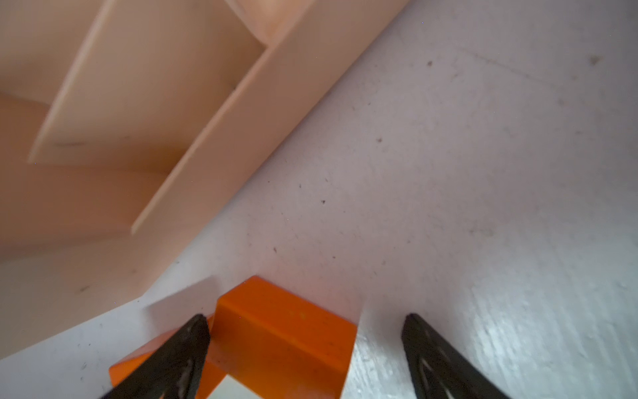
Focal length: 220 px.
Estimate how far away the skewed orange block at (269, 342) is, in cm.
9.2
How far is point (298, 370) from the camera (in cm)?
8.7
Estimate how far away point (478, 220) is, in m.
0.09
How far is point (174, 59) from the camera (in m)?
0.08
